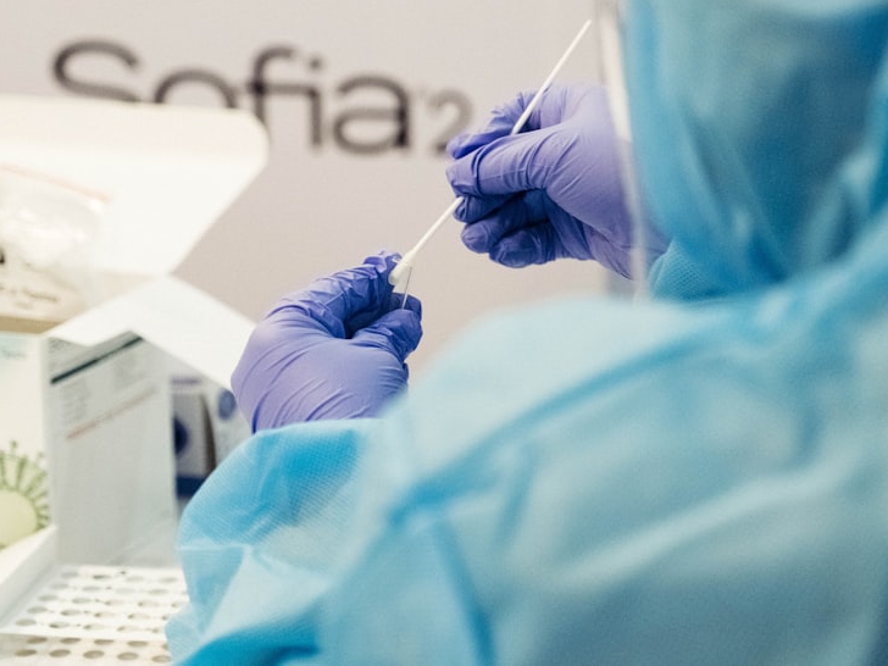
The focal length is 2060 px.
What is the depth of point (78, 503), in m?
0.84
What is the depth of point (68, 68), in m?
1.24
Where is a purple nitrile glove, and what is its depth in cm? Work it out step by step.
Pixel: (547, 184)
Opposite edges: (461, 136), (661, 250)
Size in pixels = √((661 − 461)² + (250 − 136)²) = 230 px
Real size ≈ 9.4 cm
Distance = focal length × real size ÷ size in pixels = 2060 × 9.4 ÷ 230 = 84.2 cm
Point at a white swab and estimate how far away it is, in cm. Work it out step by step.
Pixel: (447, 215)
Opposite edges: (395, 290), (588, 20)
Size in pixels = √((588 − 395)² + (290 − 20)²) = 332 px
Real size ≈ 12.9 cm
Distance = focal length × real size ÷ size in pixels = 2060 × 12.9 ÷ 332 = 80.0 cm
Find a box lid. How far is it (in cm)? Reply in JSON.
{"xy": [72, 149], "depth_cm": 94.5}
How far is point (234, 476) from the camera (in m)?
0.61
